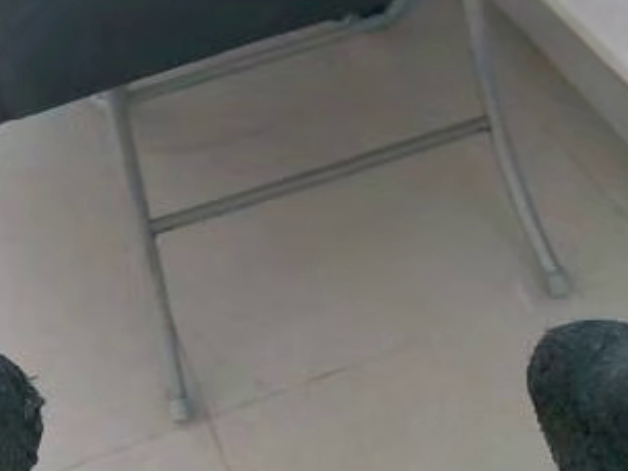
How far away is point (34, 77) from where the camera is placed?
12.38 inches

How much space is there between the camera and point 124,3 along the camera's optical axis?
1.019 ft

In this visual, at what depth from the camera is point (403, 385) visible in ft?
3.083

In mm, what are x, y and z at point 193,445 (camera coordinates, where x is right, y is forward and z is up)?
(-132, 897, -229)

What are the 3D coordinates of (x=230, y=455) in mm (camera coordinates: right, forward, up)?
(-90, 890, -238)

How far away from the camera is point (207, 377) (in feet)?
3.116

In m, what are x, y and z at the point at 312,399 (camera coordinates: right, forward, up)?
(-0.002, 0.931, -0.183)

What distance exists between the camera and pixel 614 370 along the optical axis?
8.8 cm

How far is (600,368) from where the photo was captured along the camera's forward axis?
9.0 centimetres

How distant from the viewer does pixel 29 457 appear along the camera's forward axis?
97mm

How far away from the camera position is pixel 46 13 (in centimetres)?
30.3

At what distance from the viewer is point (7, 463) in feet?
0.284
